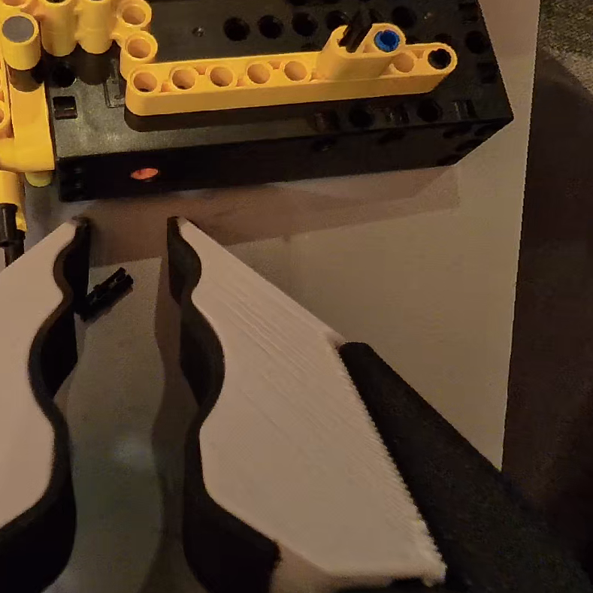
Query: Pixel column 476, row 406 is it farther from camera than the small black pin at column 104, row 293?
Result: Yep
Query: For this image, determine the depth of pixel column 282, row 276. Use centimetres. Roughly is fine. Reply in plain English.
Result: Pixel column 282, row 276 appears at a camera distance of 16 centimetres.
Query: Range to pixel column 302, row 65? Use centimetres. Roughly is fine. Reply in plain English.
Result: Relative to the camera, pixel column 302, row 65 sits at a depth of 13 centimetres.
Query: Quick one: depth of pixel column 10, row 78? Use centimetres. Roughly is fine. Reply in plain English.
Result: Pixel column 10, row 78 sits 11 centimetres from the camera.
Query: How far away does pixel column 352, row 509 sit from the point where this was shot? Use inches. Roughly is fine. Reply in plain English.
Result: In this image, the depth of pixel column 352, row 509 is roughly 3 inches.
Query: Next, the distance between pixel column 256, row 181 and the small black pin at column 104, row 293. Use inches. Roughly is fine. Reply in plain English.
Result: Straight-line distance, pixel column 256, row 181 to the small black pin at column 104, row 293: 2 inches.
